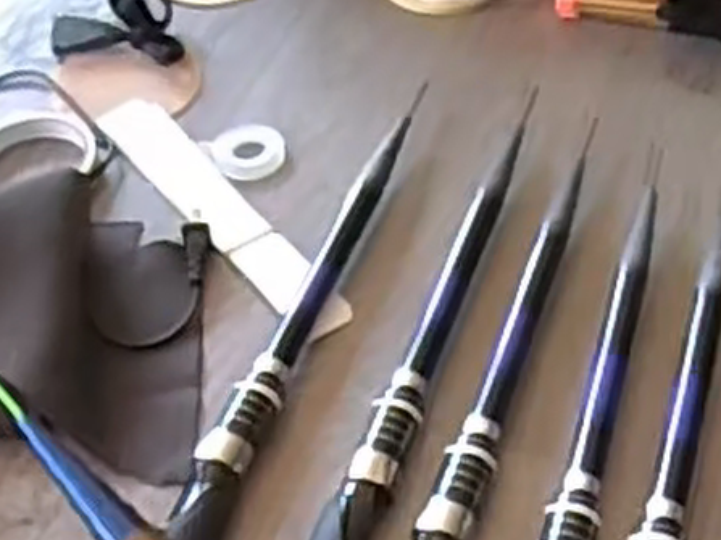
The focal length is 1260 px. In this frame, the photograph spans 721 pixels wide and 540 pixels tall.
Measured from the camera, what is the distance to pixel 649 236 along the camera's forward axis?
0.764 m

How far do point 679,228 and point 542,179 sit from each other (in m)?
0.093

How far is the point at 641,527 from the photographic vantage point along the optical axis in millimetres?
623

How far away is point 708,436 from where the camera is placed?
26.32 inches

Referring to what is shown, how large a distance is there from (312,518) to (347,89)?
1.167 feet

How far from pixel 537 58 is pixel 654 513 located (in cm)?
38.4

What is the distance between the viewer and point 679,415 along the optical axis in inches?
26.38

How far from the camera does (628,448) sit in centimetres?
66.4

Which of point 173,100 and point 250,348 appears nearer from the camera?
point 250,348

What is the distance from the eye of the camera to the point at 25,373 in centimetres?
68.5

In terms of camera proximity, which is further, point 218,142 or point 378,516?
point 218,142

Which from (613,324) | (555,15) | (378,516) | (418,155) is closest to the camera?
(378,516)

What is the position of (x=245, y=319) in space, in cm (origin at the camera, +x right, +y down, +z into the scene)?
(-6.9, 3.0, 76.3)

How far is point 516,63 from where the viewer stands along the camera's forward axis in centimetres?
89.5

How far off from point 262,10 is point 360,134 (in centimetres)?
16.6

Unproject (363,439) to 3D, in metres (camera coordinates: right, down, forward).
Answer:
(0.002, 0.091, 0.673)

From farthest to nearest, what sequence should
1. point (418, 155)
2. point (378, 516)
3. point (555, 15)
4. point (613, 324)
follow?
1. point (555, 15)
2. point (418, 155)
3. point (613, 324)
4. point (378, 516)

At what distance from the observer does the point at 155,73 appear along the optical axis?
36.24 inches

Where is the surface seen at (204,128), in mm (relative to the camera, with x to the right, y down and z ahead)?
(-108, -98, 876)

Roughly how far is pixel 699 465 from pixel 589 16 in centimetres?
38.6

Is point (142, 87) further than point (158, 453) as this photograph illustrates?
Yes

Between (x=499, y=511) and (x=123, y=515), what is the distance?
293 millimetres

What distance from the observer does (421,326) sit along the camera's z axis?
0.719m
